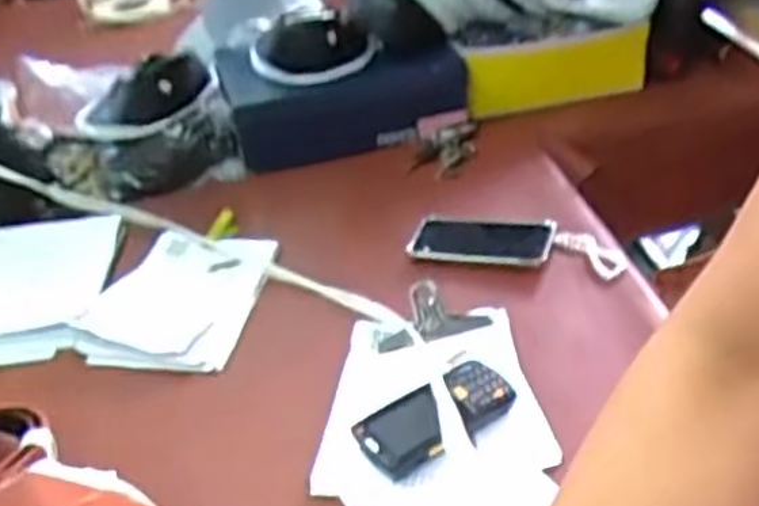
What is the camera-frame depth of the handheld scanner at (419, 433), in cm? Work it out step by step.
Edge pixels: (368, 459), (504, 378)
Physical span across the view ≈ 14.1 cm
Span in pixels = √((504 − 368)² + (459 − 378)²) = 158 px
Focal length ≈ 860 px
Depth = focal length × physical span / span in pixels = 860 × 14.1 / 158 = 76.7 cm
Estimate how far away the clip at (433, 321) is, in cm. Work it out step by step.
Edge pixels: (375, 345), (491, 317)
Physical span across the view ≈ 11.9 cm
Span in pixels = √((491 − 375)² + (345 − 317)²) = 119 px
Depth = focal length × physical span / span in pixels = 860 × 11.9 / 119 = 86.0 cm
